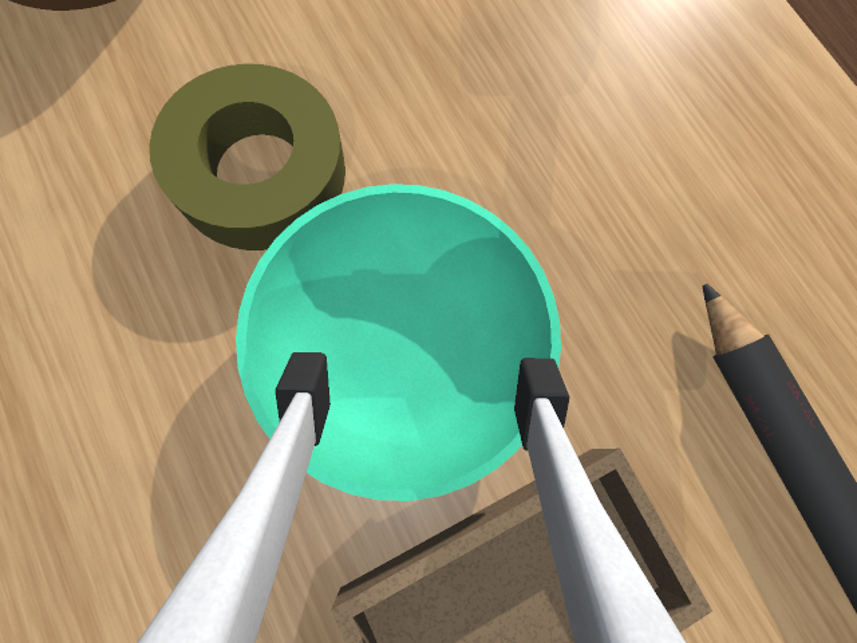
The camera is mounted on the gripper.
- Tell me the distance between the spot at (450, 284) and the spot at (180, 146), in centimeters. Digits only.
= 10
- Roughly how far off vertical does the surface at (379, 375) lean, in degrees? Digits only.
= 90
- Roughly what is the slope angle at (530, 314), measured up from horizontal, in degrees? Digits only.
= 59
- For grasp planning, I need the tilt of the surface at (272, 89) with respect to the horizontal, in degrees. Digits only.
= 0
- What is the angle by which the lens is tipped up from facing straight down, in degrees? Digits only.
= 15
